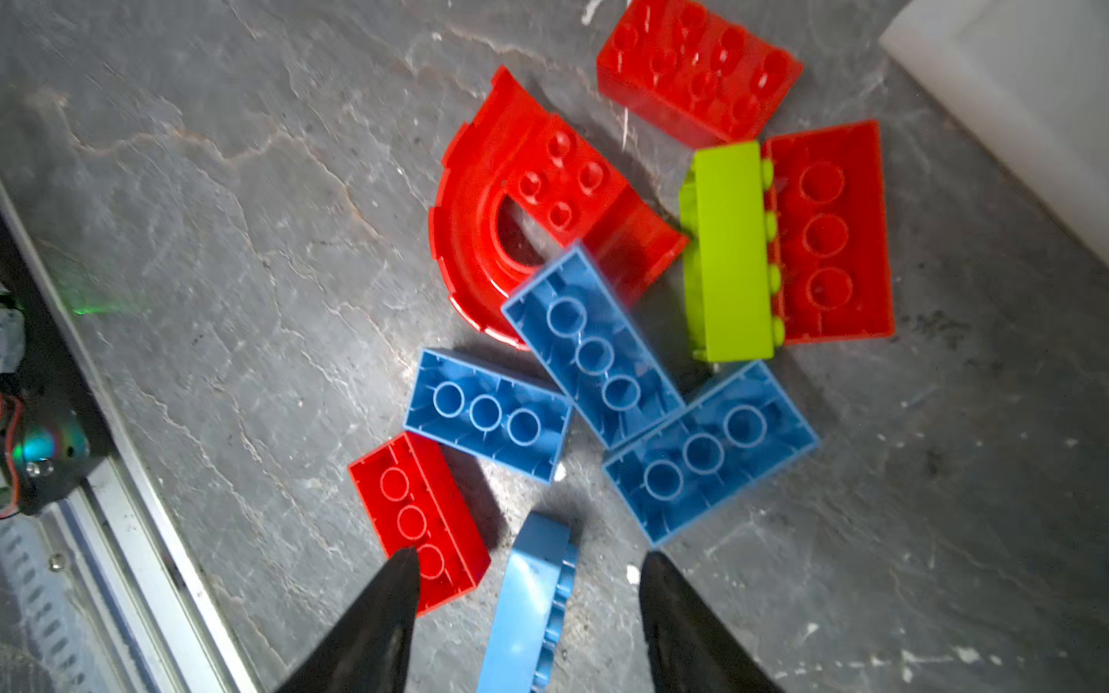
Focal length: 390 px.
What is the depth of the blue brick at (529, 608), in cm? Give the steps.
True span ≈ 2.6 cm
Opposite edges: (498, 600), (564, 617)
Span in the image = √((564 − 498)² + (617 − 600)²) = 68 px
Distance = focal length × true span ÷ span in the image = 390 × 2.6 ÷ 68 = 14.9 cm
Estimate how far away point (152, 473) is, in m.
0.218
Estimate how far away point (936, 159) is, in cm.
13.6
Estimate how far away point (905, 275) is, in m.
0.138
